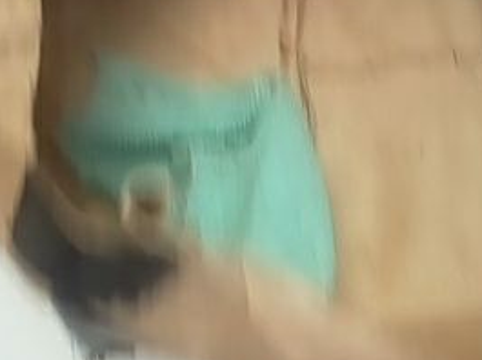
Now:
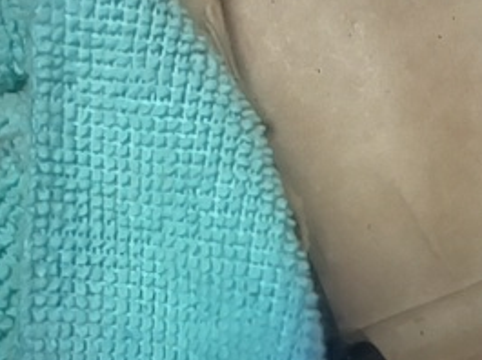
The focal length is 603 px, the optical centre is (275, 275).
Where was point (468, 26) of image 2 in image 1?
[416, 176]
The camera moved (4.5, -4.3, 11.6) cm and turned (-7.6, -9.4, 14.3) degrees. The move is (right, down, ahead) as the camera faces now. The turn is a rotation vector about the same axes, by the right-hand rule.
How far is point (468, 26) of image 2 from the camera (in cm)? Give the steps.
Same point in image 1: (416, 176)
Lens distortion: too large to triangulate
Estimated depth ≈ 12.4 cm
